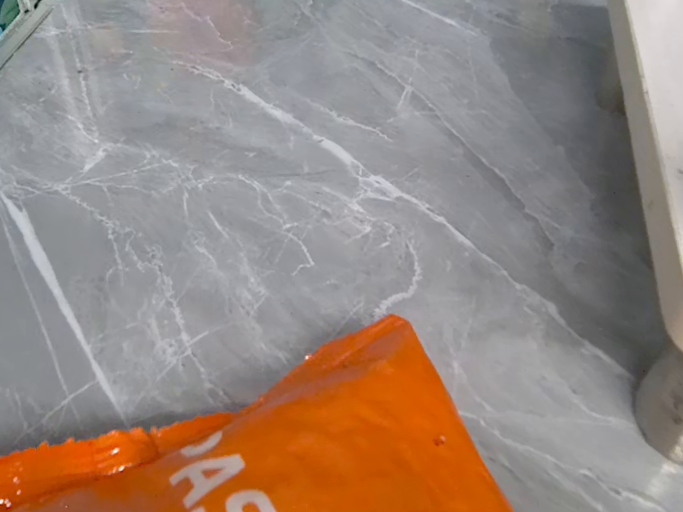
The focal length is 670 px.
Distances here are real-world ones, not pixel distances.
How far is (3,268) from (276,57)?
169 millimetres

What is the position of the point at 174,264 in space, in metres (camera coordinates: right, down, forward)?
(-0.063, 0.002, 0.245)

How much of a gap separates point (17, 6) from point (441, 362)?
0.41 meters

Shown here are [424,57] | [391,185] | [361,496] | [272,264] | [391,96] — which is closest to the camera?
[361,496]

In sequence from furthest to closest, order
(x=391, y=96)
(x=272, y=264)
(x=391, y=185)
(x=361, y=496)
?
(x=391, y=96) > (x=391, y=185) > (x=272, y=264) > (x=361, y=496)

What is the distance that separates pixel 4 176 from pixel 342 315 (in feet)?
0.52

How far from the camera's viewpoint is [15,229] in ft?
0.84

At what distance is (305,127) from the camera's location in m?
0.30

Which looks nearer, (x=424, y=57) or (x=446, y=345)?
(x=446, y=345)

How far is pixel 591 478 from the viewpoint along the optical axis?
0.650ft

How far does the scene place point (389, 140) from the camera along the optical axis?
0.29 metres

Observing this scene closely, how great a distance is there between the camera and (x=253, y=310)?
0.763 feet

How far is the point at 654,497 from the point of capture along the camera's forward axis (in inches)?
7.71

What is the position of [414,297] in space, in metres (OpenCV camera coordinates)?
(0.024, 0.013, 0.238)

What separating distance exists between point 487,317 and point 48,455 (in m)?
0.14

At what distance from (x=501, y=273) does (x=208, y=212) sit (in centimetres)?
11.5

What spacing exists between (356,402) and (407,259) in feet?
0.30

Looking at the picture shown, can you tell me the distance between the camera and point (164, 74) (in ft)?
1.08

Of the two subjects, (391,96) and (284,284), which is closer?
(284,284)

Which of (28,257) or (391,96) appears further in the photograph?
(391,96)

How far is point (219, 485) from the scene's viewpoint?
13.8cm

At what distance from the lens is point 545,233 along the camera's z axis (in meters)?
0.26

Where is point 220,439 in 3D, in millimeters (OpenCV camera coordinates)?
(-29, 39, 155)
